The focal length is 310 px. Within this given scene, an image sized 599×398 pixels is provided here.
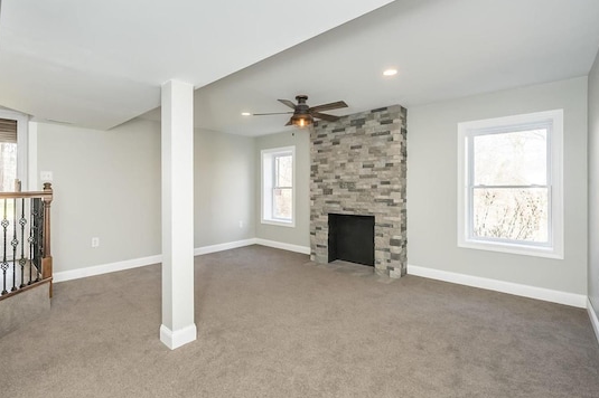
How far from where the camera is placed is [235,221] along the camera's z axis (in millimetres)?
6443

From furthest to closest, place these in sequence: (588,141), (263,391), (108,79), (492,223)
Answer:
(492,223), (588,141), (108,79), (263,391)

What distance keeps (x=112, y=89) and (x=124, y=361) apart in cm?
230

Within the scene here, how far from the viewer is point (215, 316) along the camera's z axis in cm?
306

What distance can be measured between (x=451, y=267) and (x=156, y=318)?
3.66 meters

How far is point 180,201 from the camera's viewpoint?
8.30ft

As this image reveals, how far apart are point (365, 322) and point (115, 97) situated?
3.28m

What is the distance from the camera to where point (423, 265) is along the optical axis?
4.51 metres

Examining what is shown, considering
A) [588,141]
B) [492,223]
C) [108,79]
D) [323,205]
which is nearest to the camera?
[108,79]

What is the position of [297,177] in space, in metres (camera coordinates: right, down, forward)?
(-0.06, -0.44, 6.05)

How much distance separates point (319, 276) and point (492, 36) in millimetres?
3371

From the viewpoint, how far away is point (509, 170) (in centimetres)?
390

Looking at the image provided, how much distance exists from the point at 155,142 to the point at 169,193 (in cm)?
308

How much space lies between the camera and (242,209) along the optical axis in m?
6.57

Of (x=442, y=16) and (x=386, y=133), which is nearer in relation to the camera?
(x=442, y=16)

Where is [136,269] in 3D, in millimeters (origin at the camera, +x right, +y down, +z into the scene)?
(-2544, 1096, 4716)

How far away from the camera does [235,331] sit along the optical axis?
9.11 ft

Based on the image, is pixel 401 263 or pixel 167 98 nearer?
pixel 167 98

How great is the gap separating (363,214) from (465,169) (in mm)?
1481

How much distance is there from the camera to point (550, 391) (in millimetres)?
2094

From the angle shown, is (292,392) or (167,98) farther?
(167,98)

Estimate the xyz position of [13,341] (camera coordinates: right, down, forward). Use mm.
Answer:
(-2377, 1184, 2501)

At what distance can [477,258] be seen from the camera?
4.08 m
